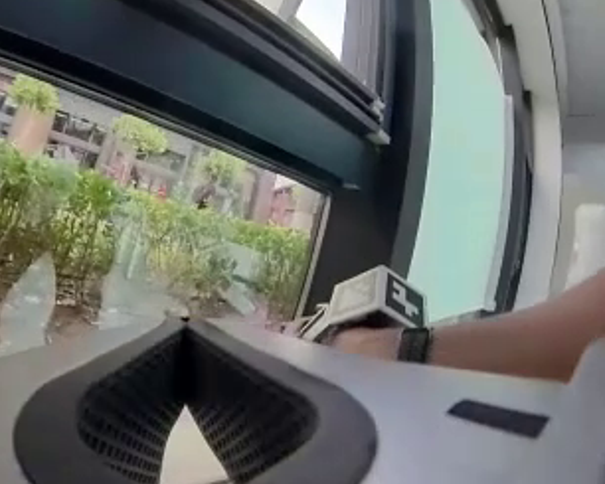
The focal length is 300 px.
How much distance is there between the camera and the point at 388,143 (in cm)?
41.8

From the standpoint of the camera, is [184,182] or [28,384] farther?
[184,182]

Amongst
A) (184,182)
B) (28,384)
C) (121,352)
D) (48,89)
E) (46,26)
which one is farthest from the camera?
(184,182)

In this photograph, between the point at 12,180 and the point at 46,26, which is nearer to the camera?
the point at 46,26

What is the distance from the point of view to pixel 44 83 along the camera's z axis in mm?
178

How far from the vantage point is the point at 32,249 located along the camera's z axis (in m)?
0.222

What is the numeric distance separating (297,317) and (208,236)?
0.214 meters

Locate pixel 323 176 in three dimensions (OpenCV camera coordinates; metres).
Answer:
(0.029, -0.083, 0.396)

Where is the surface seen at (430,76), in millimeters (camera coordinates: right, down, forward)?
(214, -241, 438)

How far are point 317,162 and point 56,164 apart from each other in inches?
11.21

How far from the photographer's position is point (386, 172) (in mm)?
428

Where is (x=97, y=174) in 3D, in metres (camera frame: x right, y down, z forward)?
(-0.206, -0.064, 0.251)

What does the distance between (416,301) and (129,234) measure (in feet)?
1.046

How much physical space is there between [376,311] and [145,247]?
25.3cm

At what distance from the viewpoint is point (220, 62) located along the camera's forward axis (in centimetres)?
22.4

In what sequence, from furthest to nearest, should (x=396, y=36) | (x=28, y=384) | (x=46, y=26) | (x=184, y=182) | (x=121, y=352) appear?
(x=396, y=36), (x=184, y=182), (x=46, y=26), (x=121, y=352), (x=28, y=384)

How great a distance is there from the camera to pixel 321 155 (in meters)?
0.343

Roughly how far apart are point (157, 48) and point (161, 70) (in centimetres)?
1.9

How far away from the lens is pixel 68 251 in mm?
250

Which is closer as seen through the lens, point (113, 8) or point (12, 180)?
point (113, 8)

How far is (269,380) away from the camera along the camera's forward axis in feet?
0.258

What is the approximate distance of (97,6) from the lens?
137 millimetres

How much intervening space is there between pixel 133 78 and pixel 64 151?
12.3cm
